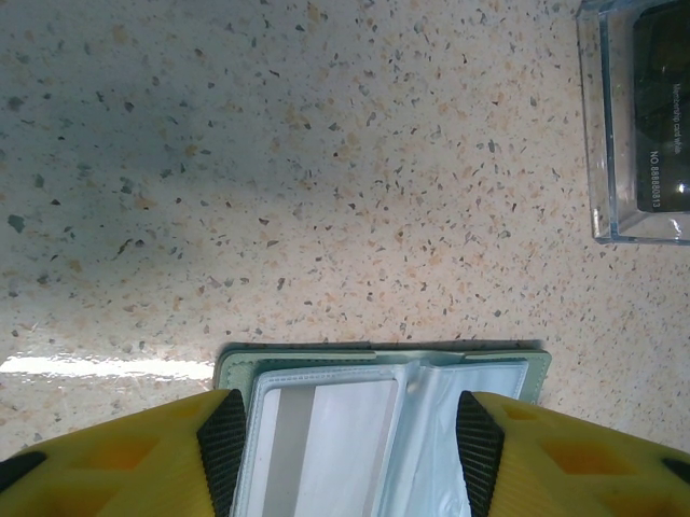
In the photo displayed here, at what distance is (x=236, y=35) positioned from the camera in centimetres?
11.5

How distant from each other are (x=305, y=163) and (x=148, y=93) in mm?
48

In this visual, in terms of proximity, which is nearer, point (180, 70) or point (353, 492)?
point (180, 70)

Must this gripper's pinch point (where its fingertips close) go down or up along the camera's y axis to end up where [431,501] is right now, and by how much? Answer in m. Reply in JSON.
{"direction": "down", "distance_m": 0.077}

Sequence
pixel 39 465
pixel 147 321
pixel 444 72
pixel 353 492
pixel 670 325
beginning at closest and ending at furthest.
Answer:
pixel 39 465 → pixel 147 321 → pixel 444 72 → pixel 353 492 → pixel 670 325

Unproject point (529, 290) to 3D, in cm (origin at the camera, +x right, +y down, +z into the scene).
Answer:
(8.6, 1.5, 19.5)

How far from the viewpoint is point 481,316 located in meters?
0.185

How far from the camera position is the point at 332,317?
152 mm

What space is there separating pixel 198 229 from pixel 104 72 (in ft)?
0.153

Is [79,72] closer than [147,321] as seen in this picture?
Yes

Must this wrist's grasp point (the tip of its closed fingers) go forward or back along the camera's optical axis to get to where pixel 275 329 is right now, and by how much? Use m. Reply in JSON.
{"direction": "forward", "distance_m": 0.051}

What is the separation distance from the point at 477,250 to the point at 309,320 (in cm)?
7.6

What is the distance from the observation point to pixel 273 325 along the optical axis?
0.469ft

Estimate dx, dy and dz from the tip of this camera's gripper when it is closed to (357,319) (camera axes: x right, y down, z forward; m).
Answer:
(0.003, -0.011, 0.064)

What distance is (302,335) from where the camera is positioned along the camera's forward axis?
5.86 inches

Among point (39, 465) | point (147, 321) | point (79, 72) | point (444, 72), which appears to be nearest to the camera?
point (39, 465)

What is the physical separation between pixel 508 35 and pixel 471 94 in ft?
0.086

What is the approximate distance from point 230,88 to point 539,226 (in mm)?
142

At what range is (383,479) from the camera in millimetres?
174

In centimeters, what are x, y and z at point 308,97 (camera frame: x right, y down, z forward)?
(-1.1, -4.9, 12.8)

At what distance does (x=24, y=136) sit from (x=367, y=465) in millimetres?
158

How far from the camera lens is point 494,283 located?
184 millimetres

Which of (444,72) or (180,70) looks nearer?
(180,70)

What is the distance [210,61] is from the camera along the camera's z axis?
11.4 cm

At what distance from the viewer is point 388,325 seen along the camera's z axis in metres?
0.165

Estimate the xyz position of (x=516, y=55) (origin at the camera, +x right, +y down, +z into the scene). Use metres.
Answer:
(0.065, -0.077, 0.158)

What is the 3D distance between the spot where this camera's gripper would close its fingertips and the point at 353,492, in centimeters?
9.7
